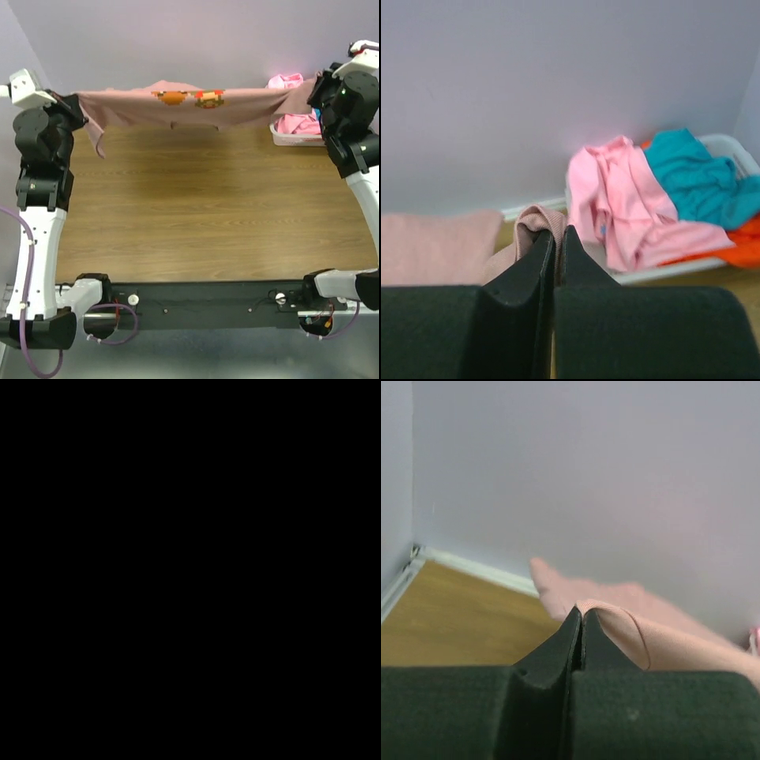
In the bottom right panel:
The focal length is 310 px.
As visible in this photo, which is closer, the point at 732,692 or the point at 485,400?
the point at 732,692

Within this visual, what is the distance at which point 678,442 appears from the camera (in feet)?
1.595

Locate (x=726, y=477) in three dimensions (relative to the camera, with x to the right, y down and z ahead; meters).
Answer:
(0.268, -0.161, 0.511)

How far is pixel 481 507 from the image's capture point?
0.631 m

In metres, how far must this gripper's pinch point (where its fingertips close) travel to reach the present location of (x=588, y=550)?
0.521

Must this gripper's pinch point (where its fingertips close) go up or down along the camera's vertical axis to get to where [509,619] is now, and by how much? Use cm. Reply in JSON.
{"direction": "down", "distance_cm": 8.2}

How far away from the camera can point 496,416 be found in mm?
505

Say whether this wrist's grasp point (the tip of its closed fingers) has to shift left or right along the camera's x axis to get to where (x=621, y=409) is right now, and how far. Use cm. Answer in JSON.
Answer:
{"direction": "right", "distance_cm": 7.2}

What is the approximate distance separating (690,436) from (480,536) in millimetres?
457

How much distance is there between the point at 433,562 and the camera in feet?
2.297

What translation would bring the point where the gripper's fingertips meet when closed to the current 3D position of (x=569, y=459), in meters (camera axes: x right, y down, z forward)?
(-0.008, -0.213, 0.386)

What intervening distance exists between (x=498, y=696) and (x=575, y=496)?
56.8cm

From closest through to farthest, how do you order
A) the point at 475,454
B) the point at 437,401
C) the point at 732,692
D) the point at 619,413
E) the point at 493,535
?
the point at 732,692, the point at 619,413, the point at 437,401, the point at 475,454, the point at 493,535

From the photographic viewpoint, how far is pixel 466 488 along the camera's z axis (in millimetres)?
607

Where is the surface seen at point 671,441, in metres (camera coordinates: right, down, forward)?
(0.162, -0.208, 0.487)

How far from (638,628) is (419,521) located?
0.650 m

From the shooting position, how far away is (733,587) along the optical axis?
67.5 cm

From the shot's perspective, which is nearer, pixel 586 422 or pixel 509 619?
pixel 586 422

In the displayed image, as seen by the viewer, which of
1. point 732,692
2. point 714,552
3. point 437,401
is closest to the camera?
point 732,692

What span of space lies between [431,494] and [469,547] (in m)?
0.135

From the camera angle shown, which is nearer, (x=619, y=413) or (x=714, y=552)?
(x=619, y=413)

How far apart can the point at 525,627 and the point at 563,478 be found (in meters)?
0.314

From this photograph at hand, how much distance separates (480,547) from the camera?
703mm

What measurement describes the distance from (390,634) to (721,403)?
0.656 m

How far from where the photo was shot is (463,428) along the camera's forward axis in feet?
1.732

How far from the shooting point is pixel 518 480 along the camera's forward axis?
0.578 m

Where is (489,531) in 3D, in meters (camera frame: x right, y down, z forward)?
(-0.170, -0.081, 0.671)
